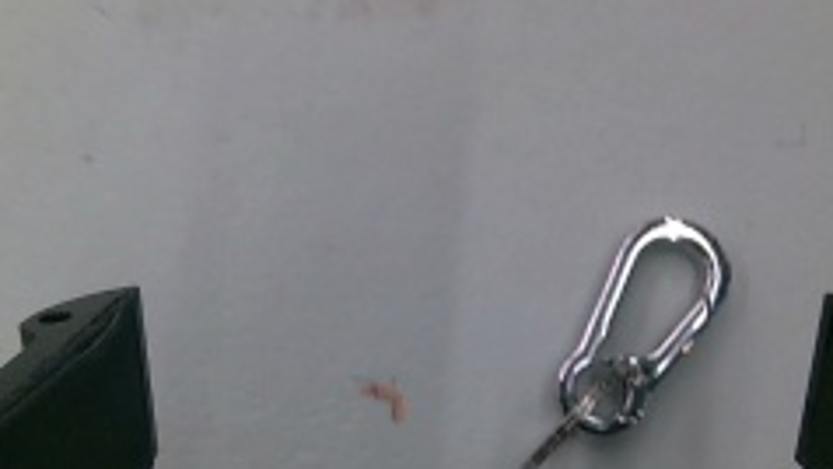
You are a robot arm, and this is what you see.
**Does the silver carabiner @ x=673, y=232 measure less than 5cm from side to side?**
Yes

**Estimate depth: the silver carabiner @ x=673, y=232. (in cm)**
Estimated at 16.1cm.

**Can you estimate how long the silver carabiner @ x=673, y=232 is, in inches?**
It measures roughly 1.8in.

